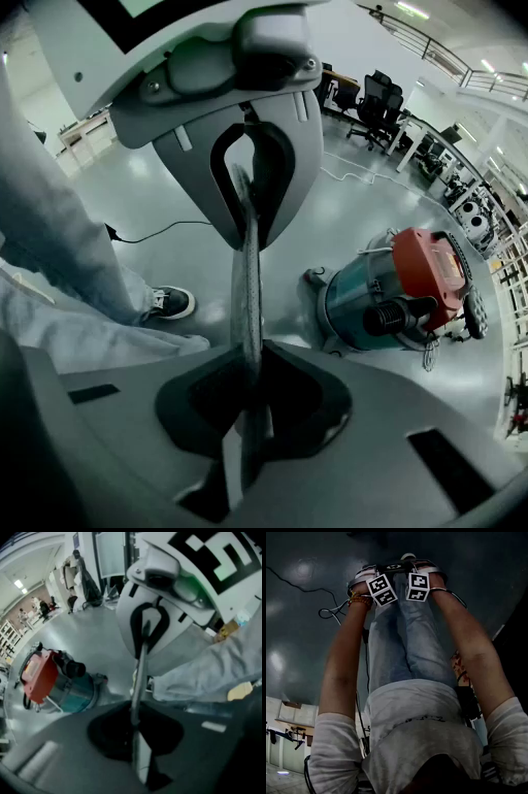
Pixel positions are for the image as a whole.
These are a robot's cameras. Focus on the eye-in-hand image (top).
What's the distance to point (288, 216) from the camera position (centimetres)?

9.2 centimetres.

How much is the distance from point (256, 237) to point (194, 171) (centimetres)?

4.9 centimetres.

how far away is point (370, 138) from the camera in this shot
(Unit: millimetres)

1761 millimetres.

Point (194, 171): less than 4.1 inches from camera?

Yes.

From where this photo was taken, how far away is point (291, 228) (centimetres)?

76.8 centimetres.

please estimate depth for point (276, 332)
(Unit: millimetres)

527 millimetres.

